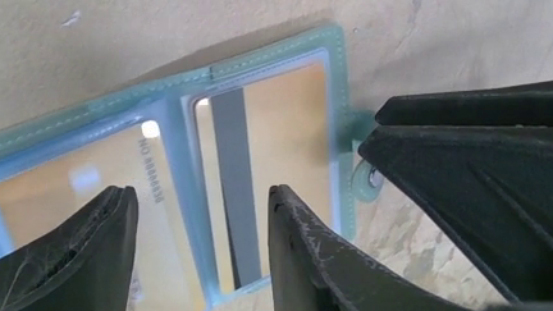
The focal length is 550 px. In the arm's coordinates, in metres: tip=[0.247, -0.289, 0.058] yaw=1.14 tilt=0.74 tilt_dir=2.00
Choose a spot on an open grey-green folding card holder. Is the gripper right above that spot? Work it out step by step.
Open grey-green folding card holder: at (172, 131)
Spot straight below the gripper: (133, 142)
Offset right in the image ≈ 0.015 m
Offset up in the image ≈ 0.001 m
Image right, in the arm's axes = (cos(yaw), sin(yaw)) = (cos(1.14), sin(1.14)) = (0.418, 0.909)
Image up, in the arm's axes = (-sin(yaw), cos(yaw)) = (-0.909, 0.418)
Move = offset right · image right + offset up · image up = 0.015 · (0.418, 0.909) + 0.001 · (-0.909, 0.418) = (0.005, 0.014) m
Target = tip + move = (0.247, -0.289) + (0.005, 0.014) = (0.252, -0.275) m
Distance to move = √(0.005² + 0.014²) = 0.015 m
Lined up (within 0.02 m)? 0.015 < 0.02, so yes
